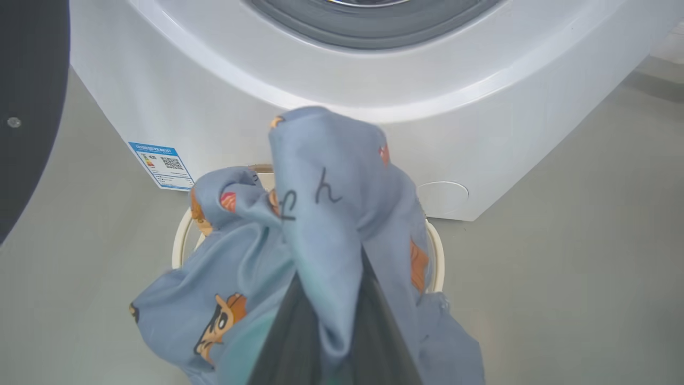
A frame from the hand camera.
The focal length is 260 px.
Give me the depth of pixel (611, 132). Tell me briefly.

The depth is 0.761 m.

Kindly provide the distance between pixel (460, 291) and pixel (611, 132). Tell me briefly.

Roughly 0.784 m.

depth from camera for pixel (356, 34)
Tell me briefly.

Pixel (356, 34) sits about 0.245 m away.

